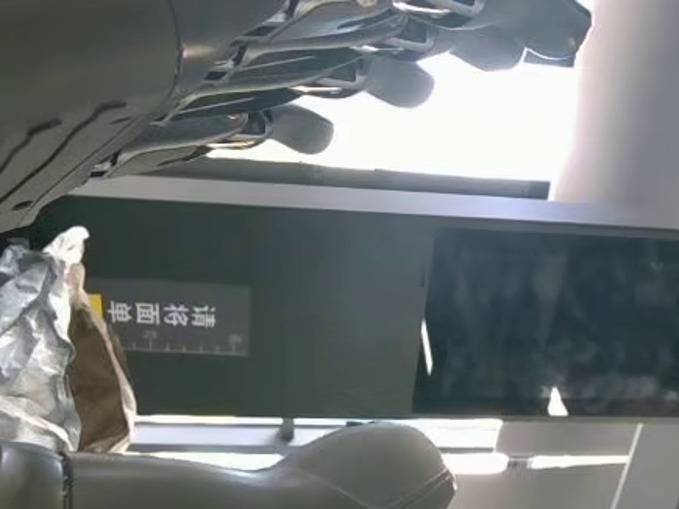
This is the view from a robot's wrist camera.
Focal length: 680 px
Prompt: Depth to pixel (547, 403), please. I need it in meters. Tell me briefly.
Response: 0.383 metres.

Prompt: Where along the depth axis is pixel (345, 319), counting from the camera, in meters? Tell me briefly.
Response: 0.365 metres or so.

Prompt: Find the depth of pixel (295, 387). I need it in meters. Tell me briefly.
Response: I'd estimate 0.385 metres.

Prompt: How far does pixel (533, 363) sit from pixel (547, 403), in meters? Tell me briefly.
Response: Best guess: 0.030 metres.

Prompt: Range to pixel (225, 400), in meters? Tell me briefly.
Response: Around 0.390 metres.

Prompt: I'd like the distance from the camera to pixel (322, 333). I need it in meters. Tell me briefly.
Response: It's 0.369 metres away.

